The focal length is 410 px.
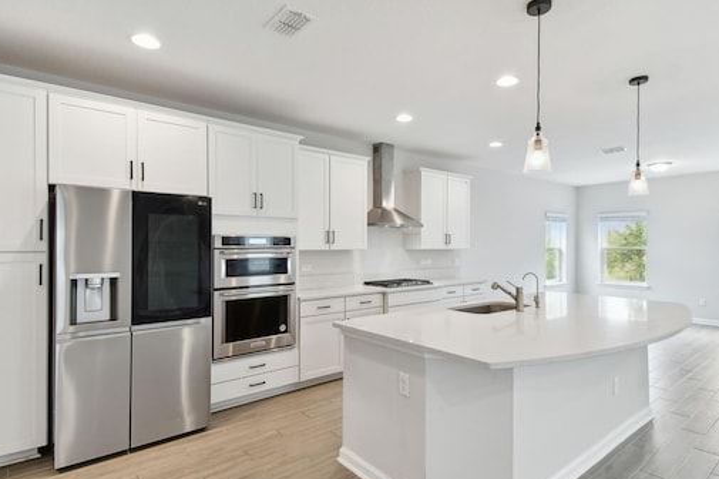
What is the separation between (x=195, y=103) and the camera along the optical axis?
150 inches

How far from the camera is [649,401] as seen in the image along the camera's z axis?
3.36 metres

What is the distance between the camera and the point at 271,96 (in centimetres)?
356

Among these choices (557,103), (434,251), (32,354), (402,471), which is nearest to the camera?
(402,471)

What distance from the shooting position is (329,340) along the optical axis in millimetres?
4106

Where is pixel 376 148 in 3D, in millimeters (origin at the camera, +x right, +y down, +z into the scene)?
(229, -1128, 5115)

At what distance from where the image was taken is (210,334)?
3267 mm

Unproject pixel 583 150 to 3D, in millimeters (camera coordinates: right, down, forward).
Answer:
(2968, -1175, 5215)

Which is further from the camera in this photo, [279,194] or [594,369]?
[279,194]

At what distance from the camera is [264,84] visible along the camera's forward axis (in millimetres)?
3308

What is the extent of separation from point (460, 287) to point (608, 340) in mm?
3344

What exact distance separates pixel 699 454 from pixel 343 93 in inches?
145

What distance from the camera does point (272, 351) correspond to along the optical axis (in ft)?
12.2

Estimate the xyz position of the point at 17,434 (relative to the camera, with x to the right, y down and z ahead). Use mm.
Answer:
(-2132, 1222, 2697)

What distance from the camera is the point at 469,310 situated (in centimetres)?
325

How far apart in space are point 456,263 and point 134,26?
4.87m

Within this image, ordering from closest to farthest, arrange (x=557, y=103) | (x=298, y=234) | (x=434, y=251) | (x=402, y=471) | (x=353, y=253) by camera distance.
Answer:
(x=402, y=471)
(x=557, y=103)
(x=298, y=234)
(x=353, y=253)
(x=434, y=251)

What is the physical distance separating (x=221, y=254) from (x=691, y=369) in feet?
16.5

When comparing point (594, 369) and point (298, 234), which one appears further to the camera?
point (298, 234)

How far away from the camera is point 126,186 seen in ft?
10.2

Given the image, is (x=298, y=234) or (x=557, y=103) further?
(x=298, y=234)

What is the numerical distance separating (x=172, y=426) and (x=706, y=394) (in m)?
4.59

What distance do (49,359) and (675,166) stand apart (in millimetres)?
7916
